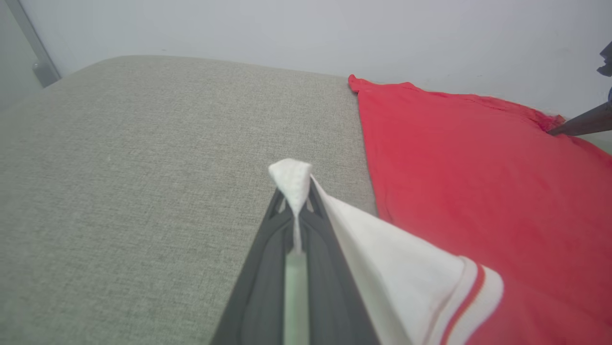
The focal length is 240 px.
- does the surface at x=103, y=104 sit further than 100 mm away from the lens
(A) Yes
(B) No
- A
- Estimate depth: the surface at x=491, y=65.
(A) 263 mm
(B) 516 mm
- B
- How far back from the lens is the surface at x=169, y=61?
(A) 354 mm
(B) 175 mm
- A
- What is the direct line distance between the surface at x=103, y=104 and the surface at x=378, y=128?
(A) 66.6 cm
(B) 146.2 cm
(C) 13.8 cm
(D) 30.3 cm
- D
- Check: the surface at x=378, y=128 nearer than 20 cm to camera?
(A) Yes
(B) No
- B
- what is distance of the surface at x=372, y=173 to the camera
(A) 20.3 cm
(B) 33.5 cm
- A
